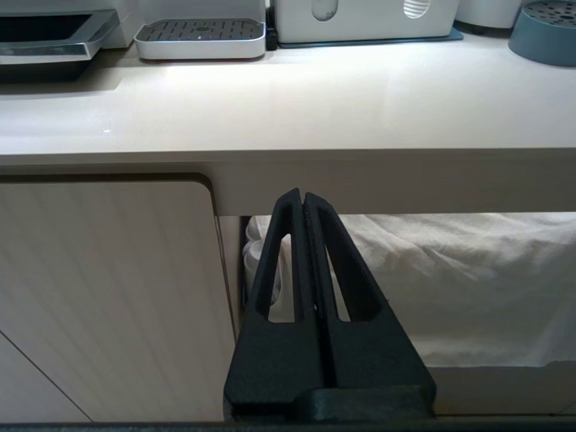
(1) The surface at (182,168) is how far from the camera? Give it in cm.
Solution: 43
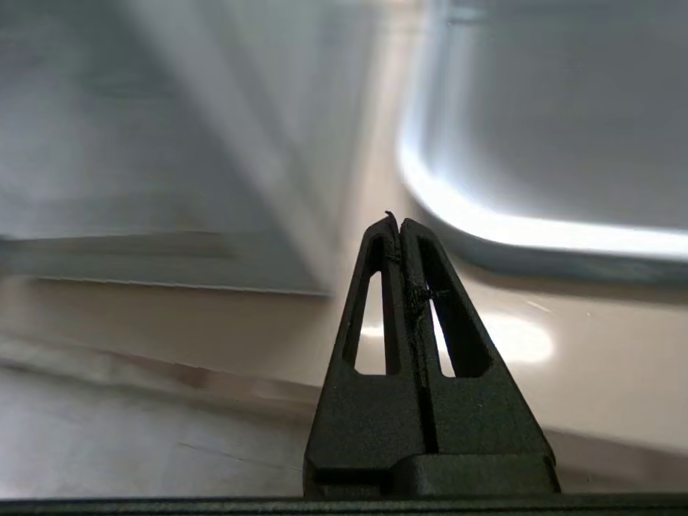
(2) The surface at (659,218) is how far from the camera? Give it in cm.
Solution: 40
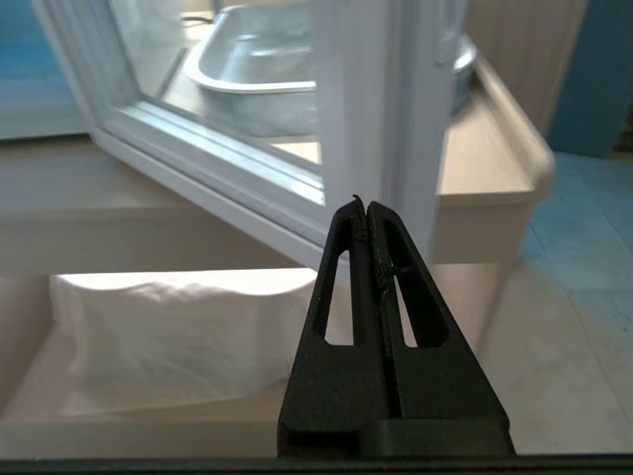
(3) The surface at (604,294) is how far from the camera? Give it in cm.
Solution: 139
